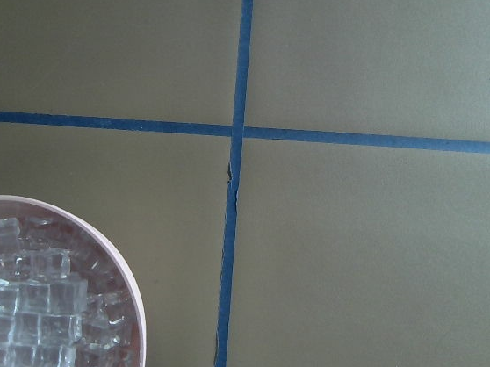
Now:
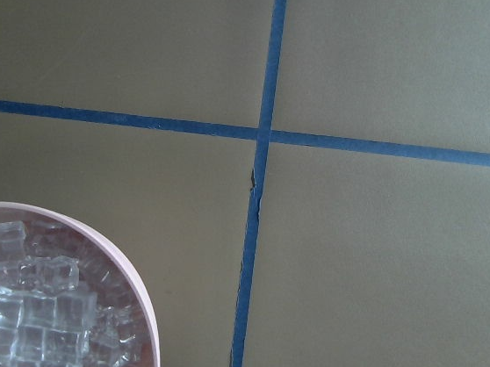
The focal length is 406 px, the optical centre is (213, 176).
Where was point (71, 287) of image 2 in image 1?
[63, 276]
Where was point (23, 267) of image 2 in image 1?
[18, 259]
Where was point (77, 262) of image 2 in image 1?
[68, 252]
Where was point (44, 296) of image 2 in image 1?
[38, 283]
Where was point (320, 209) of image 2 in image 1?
[292, 197]
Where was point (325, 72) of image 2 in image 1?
[290, 72]
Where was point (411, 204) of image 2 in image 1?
[375, 188]
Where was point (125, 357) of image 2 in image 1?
[115, 340]
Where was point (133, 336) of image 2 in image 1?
[121, 318]
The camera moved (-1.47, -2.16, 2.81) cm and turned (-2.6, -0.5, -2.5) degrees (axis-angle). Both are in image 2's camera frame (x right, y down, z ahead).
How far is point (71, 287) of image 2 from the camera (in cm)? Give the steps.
In image 1: (63, 276)
Lens distortion: small
Corrected for the turn = (63, 276) rotated by (2.6, 0.5, 2.5) degrees = (65, 250)
Shift in y = 250 - 287 = -37 px
Pixels from centre = 250 - 176 = 74 px
Depth = (focal length * move down - pixels from centre * move ahead) / shift = (406 * (-2.16) - 74 * 2.81) / (-37) = (-876.96 - 207.94) / (-37) = -1084.9 / (-37) = 29.3 cm
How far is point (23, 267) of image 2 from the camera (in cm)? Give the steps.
In image 1: (18, 259)
Lens distortion: small
Corrected for the turn = (18, 259) rotated by (2.6, 0.5, 2.5) degrees = (21, 231)
Shift in y = 231 - 267 = -36 px
Pixels from centre = 231 - 176 = 55 px
Depth = (focal length * move down - pixels from centre * move ahead) / shift = (406 * (-2.16) - 55 * 2.81) / (-36) = (-876.96 - 154.55) / (-36) = -1031.51 / (-36) = 28.7 cm
